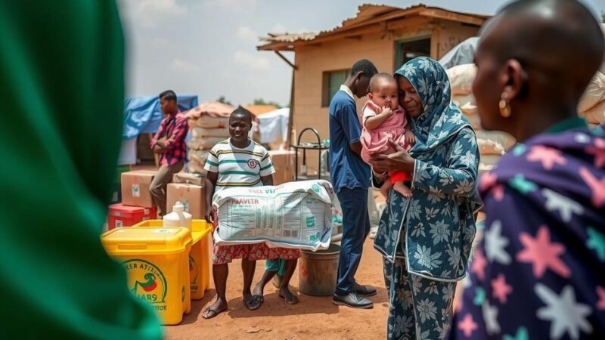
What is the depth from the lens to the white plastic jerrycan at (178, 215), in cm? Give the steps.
Edges: (162, 217), (191, 217)
Real size across the line of sight ≈ 24.3 cm
Size in the image = 191 - 162 = 29 px
Focal length ≈ 480 px
Depth = focal length · real size / size in the image = 480 · 24.3 / 29 = 402.2 cm
